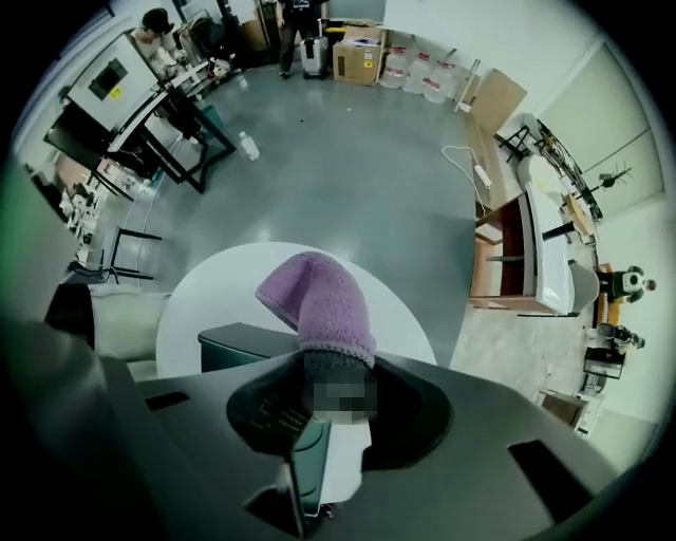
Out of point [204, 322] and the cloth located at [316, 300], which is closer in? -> cloth located at [316, 300]
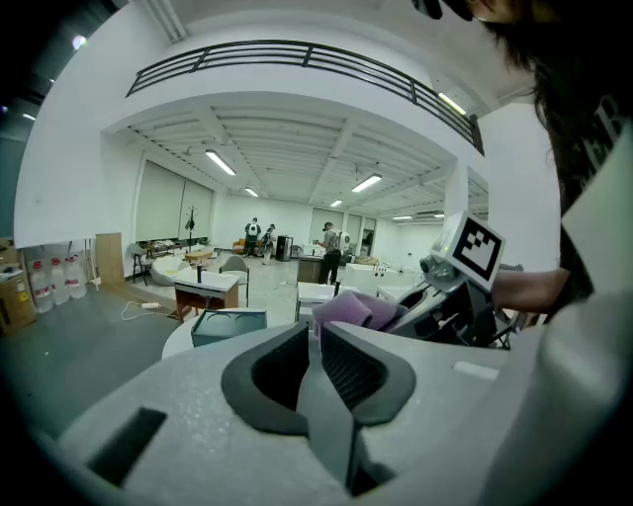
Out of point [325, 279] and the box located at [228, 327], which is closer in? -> box located at [228, 327]
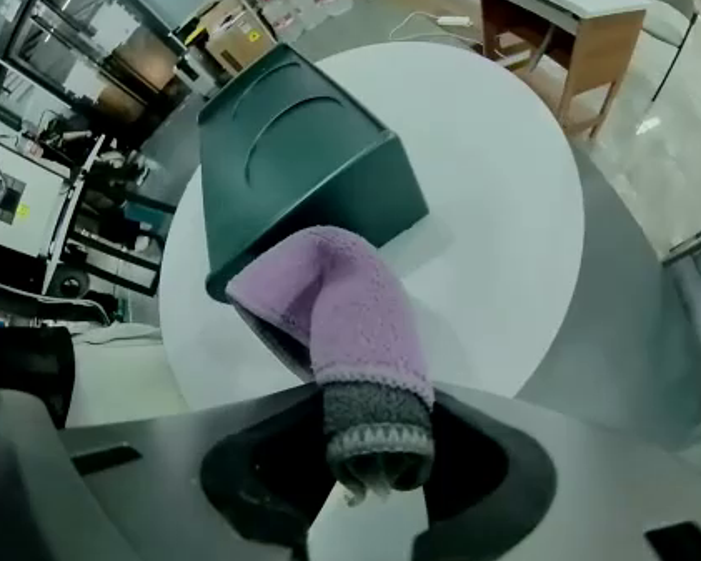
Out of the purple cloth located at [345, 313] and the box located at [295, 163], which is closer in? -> purple cloth
